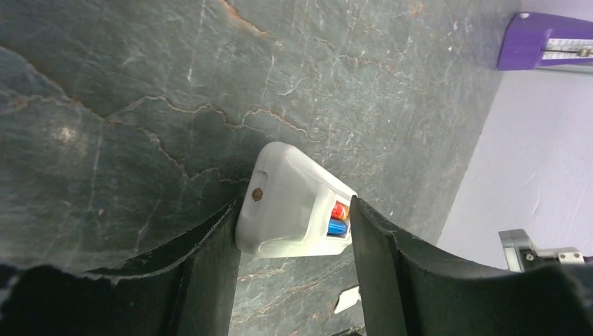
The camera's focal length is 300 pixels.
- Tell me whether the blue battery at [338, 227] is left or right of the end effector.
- right
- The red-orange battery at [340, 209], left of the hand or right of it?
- right
